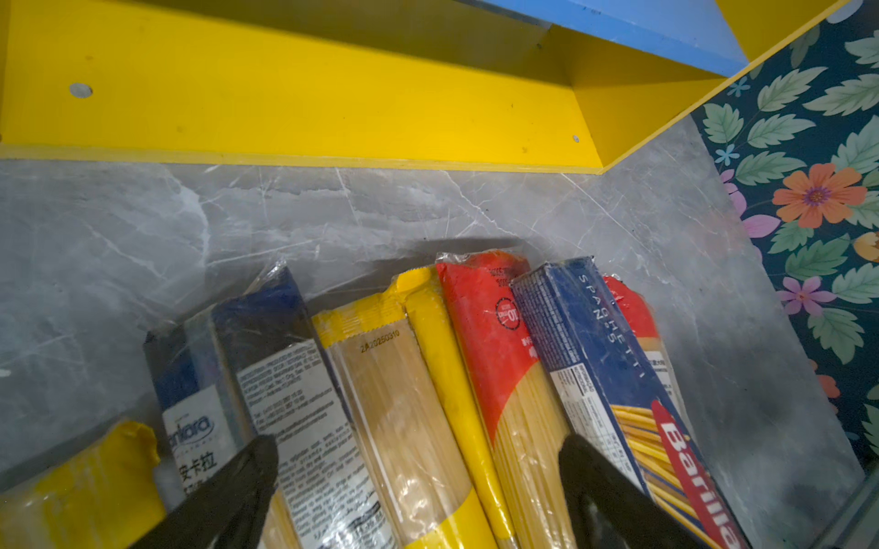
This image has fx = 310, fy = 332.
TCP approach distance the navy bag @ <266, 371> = 5 cm
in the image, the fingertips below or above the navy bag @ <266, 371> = below
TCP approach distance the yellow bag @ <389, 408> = 7 cm
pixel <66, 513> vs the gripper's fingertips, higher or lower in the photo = lower
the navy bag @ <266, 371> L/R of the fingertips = left
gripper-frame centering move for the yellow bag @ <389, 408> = 2 cm left and 6 cm down
